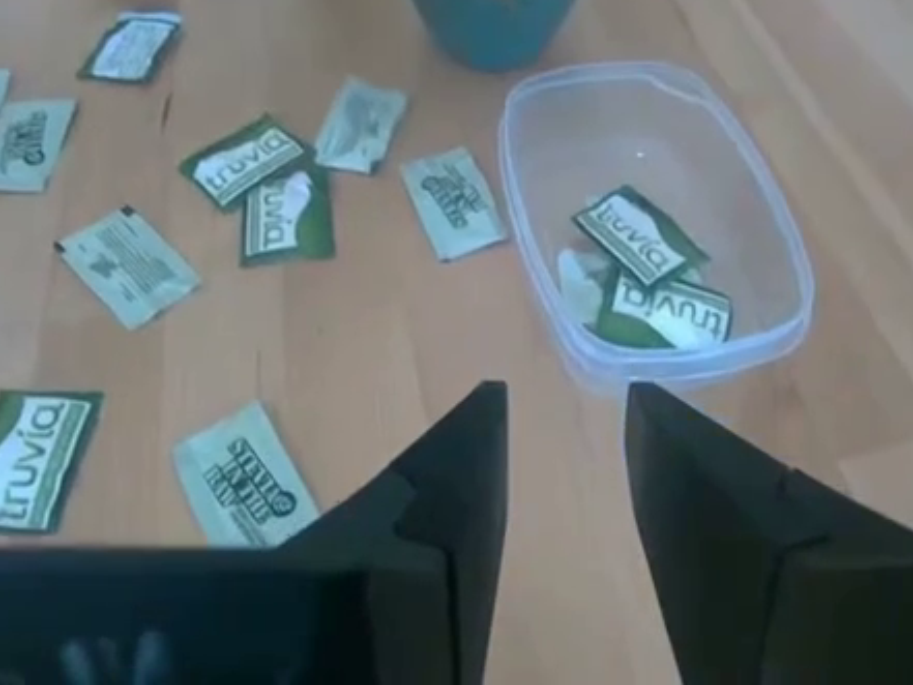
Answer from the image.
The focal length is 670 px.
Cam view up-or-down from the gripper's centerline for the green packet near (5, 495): down
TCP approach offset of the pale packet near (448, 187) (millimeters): 212
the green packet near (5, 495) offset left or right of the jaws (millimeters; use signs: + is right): -179
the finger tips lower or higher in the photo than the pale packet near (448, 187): lower
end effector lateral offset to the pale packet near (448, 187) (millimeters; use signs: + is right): -38
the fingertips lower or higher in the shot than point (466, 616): higher
